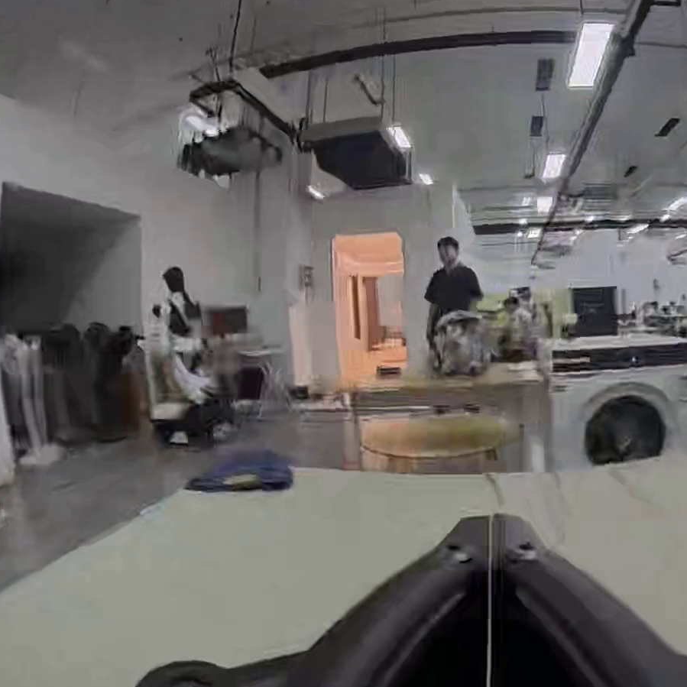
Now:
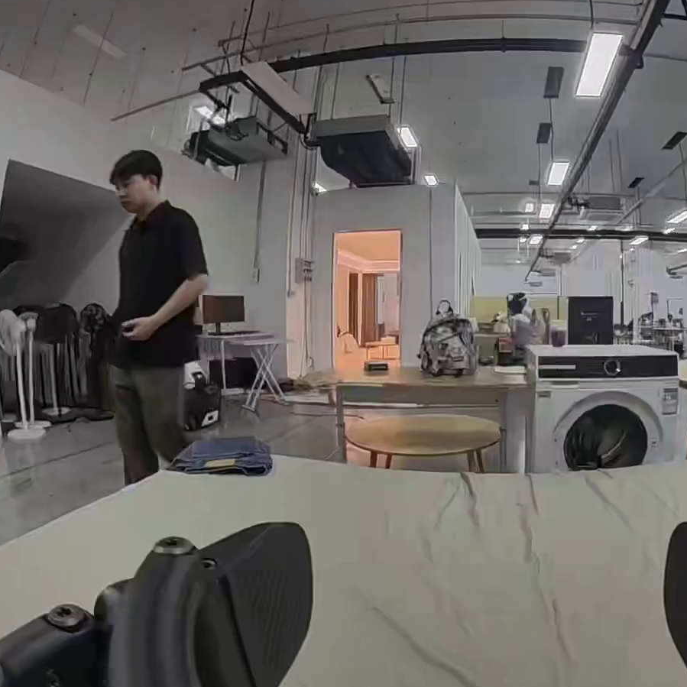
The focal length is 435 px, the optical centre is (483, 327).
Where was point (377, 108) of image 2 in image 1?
[369, 109]
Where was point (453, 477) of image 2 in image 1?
[479, 479]
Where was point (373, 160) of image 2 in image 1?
[367, 162]
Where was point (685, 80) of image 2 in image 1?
[677, 66]
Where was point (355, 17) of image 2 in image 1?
[343, 19]
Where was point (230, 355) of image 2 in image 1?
[238, 367]
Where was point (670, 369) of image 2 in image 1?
[684, 357]
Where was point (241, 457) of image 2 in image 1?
[261, 472]
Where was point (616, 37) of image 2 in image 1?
[606, 27]
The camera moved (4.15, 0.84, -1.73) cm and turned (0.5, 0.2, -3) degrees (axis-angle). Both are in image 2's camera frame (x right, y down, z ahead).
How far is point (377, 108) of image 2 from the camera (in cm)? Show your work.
In image 1: (369, 109)
Lens distortion: too large to triangulate
Depth by eye ≈ 765.5 cm
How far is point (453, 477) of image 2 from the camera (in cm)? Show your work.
In image 1: (479, 479)
Lens distortion: small
Corrected for the turn = (479, 479) rotated by (-0.5, -0.2, 3) degrees = (469, 483)
Shift in x = 469 − 453 = 16 px
Pixels from centre = 469 − 483 = -14 px
Depth = (focal length × move right − pixels from centre × move ahead) ÷ shift = (435 × 4.15 − (-14) × (-1.73)) ÷ 16 = (1805.25 − 24.22) ÷ 16 = 1781.03 ÷ 16 = 111.3 cm
